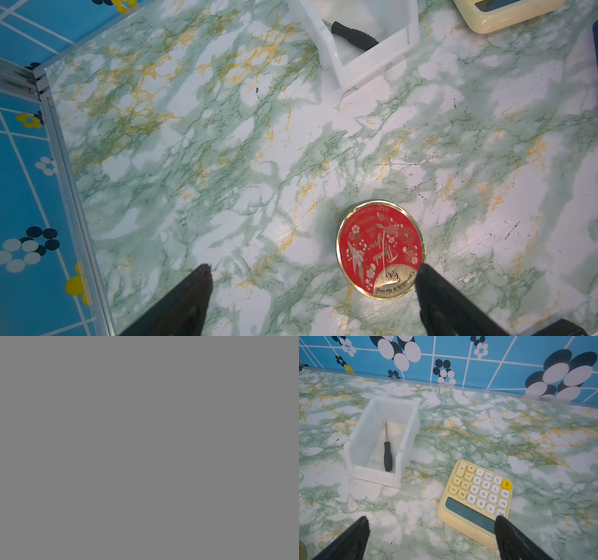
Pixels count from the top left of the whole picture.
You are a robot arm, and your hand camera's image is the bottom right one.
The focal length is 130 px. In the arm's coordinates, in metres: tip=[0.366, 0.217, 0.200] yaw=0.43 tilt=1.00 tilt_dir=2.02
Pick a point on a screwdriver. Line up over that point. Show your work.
Screwdriver: at (388, 456)
Spot straight below the gripper: (431, 526)
Offset right in the picture ≈ -0.099 m
Offset up in the picture ≈ 0.135 m
Picture right, in the arm's axes = (cos(yaw), sin(yaw)) = (cos(0.43), sin(0.43)) = (0.909, 0.417)
Picture up, in the arm's axes = (-sin(yaw), cos(yaw)) = (-0.417, 0.909)
Move = offset right * picture right + offset up * picture up = -0.099 * (0.909, 0.417) + 0.135 * (-0.417, 0.909) = (-0.146, 0.081) m
Target = tip + move = (0.366, 0.217) + (-0.146, 0.081) = (0.220, 0.298) m
Length of the move = sqrt((-0.146)^2 + 0.081^2) = 0.167 m
Lined up before the move (within 0.02 m)? 0.167 >= 0.02, so no
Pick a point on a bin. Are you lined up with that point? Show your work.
Bin: at (364, 432)
Spot straight below the gripper: (431, 526)
Offset right in the picture ≈ -0.148 m
Offset up in the picture ≈ 0.174 m
Picture right, in the arm's axes = (cos(yaw), sin(yaw)) = (cos(0.43), sin(0.43)) = (0.909, 0.417)
Picture up, in the arm's axes = (-sin(yaw), cos(yaw)) = (-0.417, 0.909)
Move = offset right * picture right + offset up * picture up = -0.148 * (0.909, 0.417) + 0.174 * (-0.417, 0.909) = (-0.207, 0.096) m
Target = tip + move = (0.366, 0.217) + (-0.207, 0.096) = (0.159, 0.313) m
Length of the move = sqrt((-0.207)^2 + 0.096^2) = 0.228 m
Lined up (within 0.02 m)? 0.228 >= 0.02, so no
